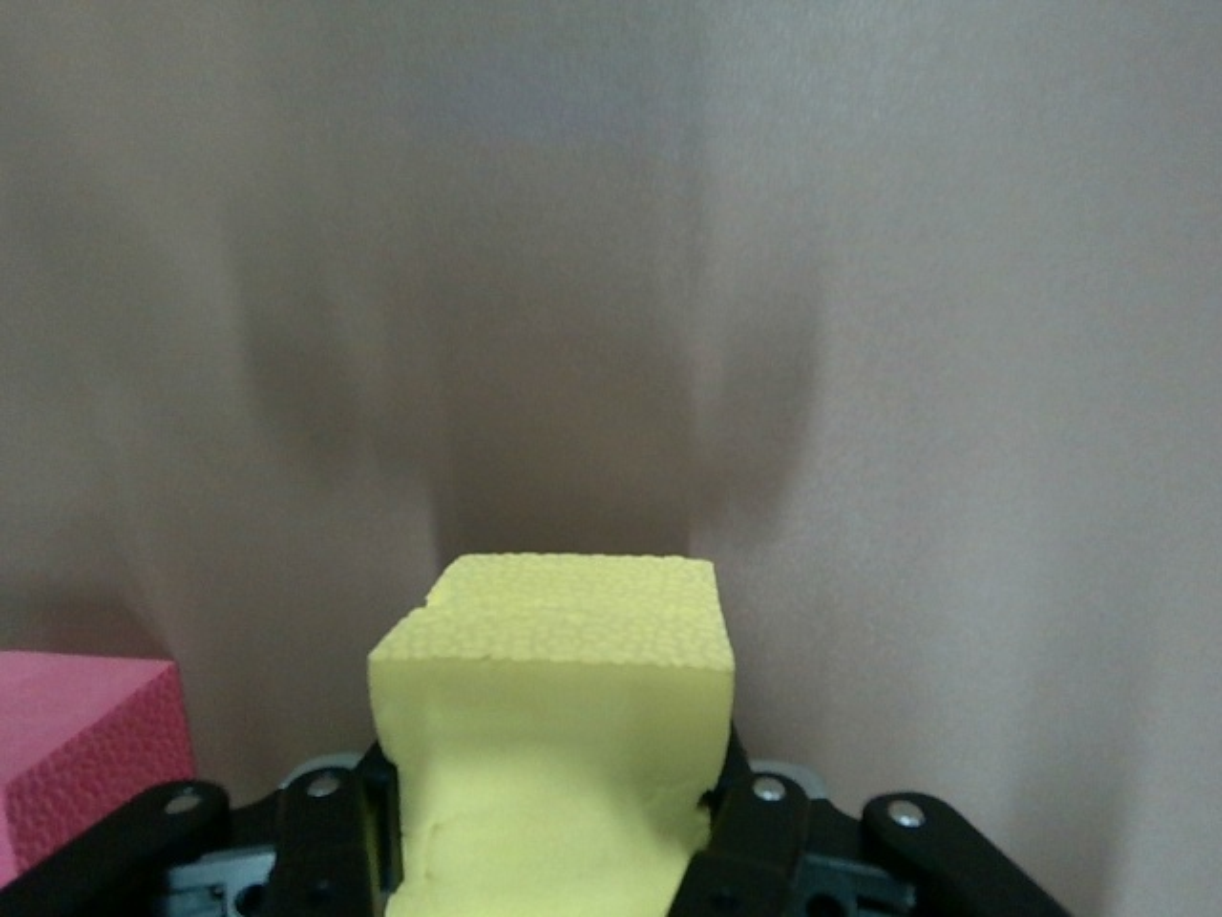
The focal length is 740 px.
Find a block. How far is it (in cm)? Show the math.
Pixel: (554, 696)
Endpoints: (379, 735), (728, 735)
Apparent size = 728 − 379 = 349 px
Actual size ≈ 5.6 cm
Depth = focal length × actual size ÷ apparent size = 740 × 5.6 ÷ 349 = 11.9 cm
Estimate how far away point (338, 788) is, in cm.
11.5
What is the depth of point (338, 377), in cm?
19.6
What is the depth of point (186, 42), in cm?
17.9
